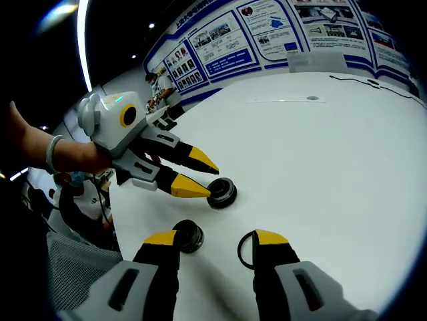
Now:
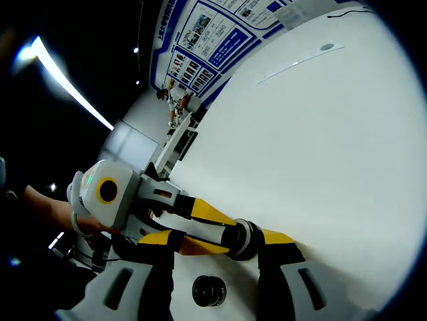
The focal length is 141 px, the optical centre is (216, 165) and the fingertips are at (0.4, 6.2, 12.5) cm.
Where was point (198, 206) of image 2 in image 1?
[195, 151]
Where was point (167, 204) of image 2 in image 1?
[168, 145]
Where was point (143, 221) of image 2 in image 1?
[139, 157]
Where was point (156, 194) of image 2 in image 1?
[159, 137]
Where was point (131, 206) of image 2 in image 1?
[132, 142]
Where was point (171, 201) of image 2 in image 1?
[173, 144]
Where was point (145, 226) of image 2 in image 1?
[141, 161]
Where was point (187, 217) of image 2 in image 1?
[179, 162]
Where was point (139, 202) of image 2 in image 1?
[140, 141]
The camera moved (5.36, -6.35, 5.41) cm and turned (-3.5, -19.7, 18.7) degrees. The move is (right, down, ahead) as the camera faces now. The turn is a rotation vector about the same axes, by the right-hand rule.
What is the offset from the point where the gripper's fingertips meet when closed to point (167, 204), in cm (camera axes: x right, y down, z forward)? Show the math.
Match in image 1: (168, 145)
Lens distortion: small
With the camera's turn undone = (168, 145) rotated by (3.5, 19.7, -18.7) degrees = (212, 146)
Shift in y = 146 - 204 = -58 px
Pixels from centre = 146 - 165 = -19 px
Depth = (focal length · move down - pixels from centre · move ahead) / shift = (141 · (-6.35) - (-19) · 5.41) / (-58) = (-895.35 - (-102.79)) / (-58) = -792.56 / (-58) = 13.7 cm
Right of the camera ≈ -5.1 cm
Down from the camera ≈ 4.0 cm
From the fingertips = (right, down, depth) - fingertips = (-5.1, 4.0, 13.7) - (0.4, 6.2, 12.5) = (-5.5, -2.2, 1.2) cm
Between the fingers? no
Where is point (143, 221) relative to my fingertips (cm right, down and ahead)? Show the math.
Match in image 1: (139, 157)
Lens distortion: too large to triangulate
Depth by eye ≈ 13.7 cm
Right of the camera ≈ -8.3 cm
Down from the camera ≈ 6.3 cm
From the fingertips = (right, down, depth) - fingertips = (-8.3, 6.3, 13.7) - (0.4, 6.2, 12.5) = (-8.7, 0.1, 1.2) cm
Between the fingers? no
